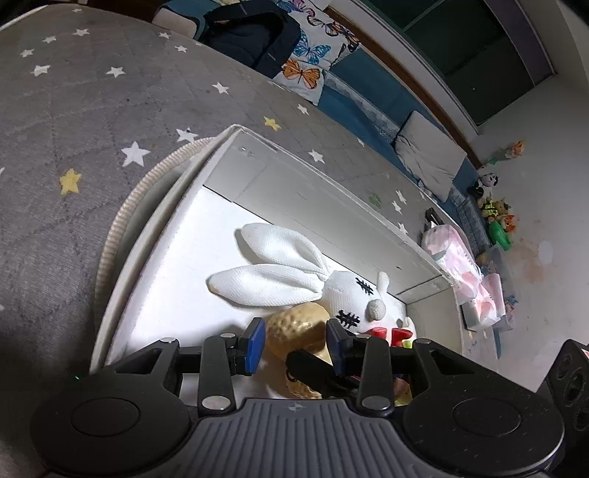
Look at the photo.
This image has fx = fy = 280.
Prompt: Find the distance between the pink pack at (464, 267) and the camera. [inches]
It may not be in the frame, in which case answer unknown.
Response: 14.5

